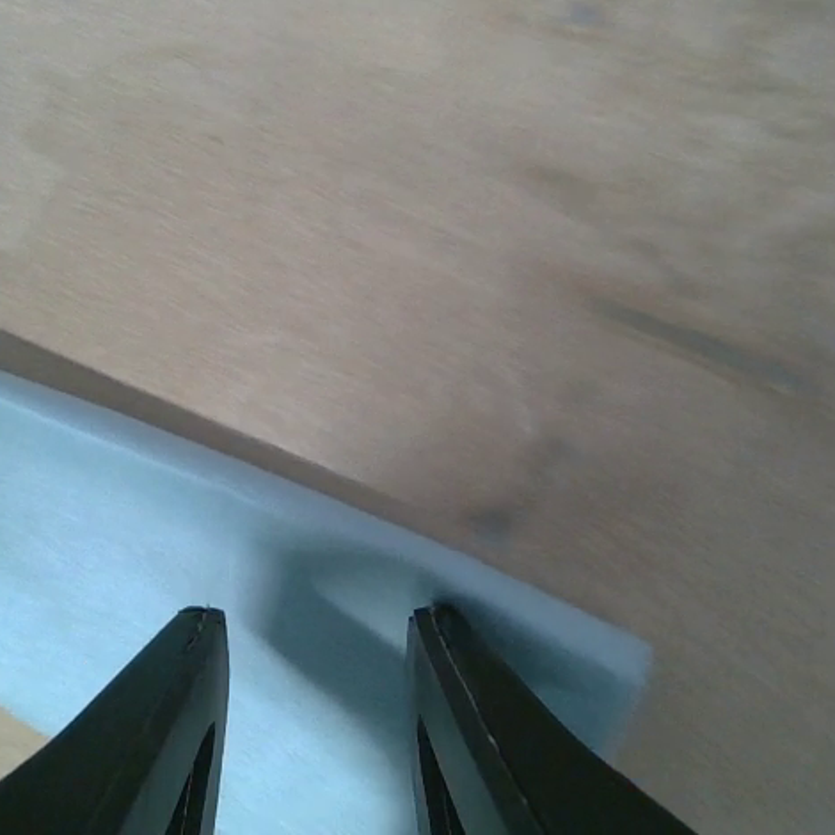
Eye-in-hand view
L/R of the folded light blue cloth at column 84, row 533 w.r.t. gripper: left
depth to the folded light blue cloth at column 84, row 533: 11.7 cm
